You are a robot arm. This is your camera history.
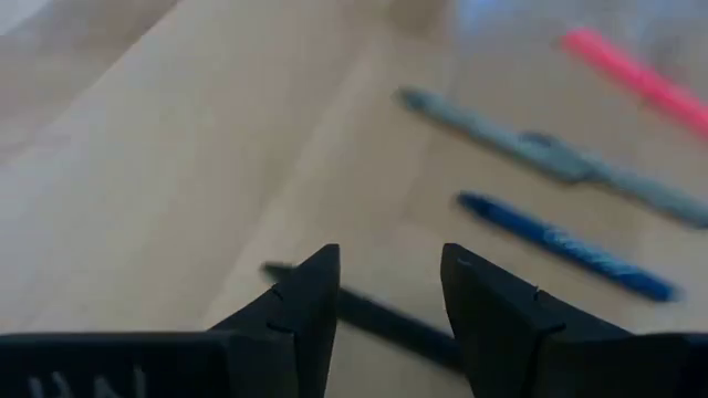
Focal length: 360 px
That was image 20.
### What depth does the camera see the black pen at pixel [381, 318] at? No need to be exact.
Approx. 12 cm.

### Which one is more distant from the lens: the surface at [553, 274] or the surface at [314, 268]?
The surface at [553, 274].

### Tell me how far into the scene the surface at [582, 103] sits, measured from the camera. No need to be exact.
Approx. 18 cm.

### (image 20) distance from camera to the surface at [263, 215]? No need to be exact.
Approx. 14 cm.

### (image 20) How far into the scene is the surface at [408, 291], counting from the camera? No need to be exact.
Approx. 13 cm.

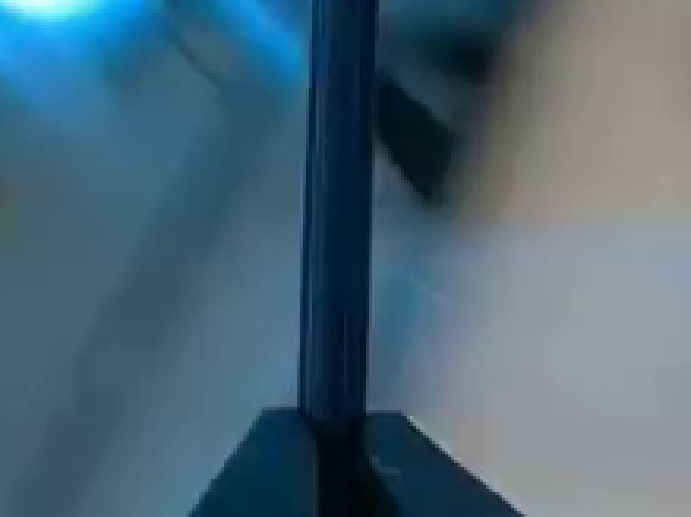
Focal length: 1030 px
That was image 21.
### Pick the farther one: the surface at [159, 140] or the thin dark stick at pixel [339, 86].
The surface at [159, 140].

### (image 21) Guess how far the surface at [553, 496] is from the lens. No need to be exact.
Approx. 30 cm.

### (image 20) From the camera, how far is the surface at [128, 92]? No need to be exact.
Approx. 15 cm.

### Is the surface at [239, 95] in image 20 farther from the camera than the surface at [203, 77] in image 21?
No.

